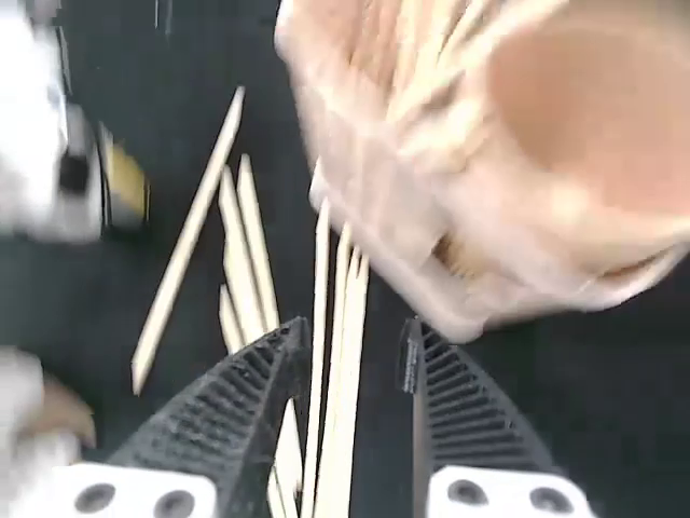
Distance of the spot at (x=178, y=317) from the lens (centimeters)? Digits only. 29.9
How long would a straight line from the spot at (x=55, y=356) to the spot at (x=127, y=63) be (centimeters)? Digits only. 19.9
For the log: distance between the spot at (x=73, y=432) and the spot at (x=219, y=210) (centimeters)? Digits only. 15.2
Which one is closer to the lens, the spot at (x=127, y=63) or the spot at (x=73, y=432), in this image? spot at (x=73, y=432)
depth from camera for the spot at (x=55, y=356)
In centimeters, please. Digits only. 29.5
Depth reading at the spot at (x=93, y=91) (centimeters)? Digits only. 33.5
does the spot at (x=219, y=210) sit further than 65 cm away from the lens No.
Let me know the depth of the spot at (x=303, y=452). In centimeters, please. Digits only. 28.0
